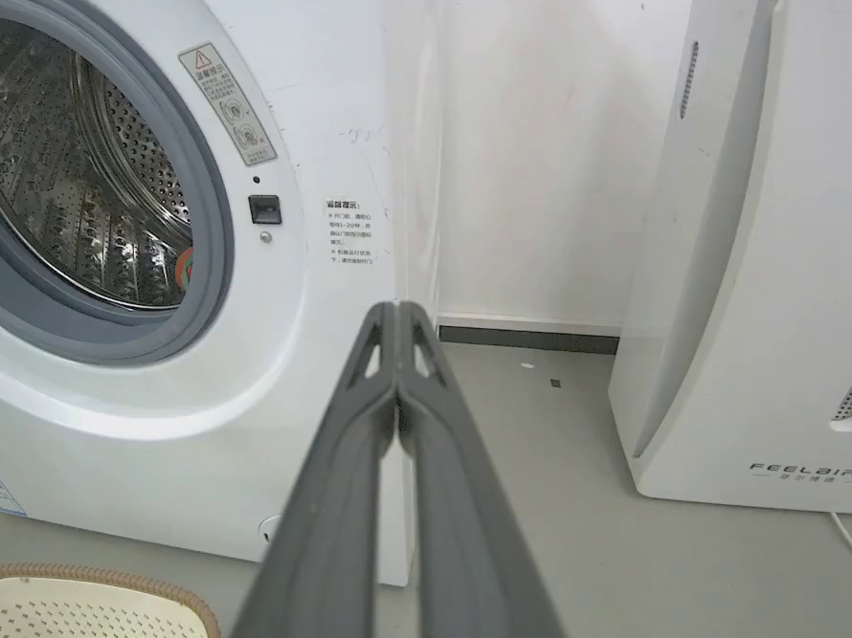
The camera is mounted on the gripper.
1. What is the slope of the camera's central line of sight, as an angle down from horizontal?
around 34 degrees
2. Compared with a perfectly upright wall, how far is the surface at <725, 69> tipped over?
around 1 degree
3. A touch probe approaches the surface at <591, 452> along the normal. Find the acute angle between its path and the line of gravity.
around 0 degrees
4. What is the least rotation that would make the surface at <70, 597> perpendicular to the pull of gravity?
around 83 degrees
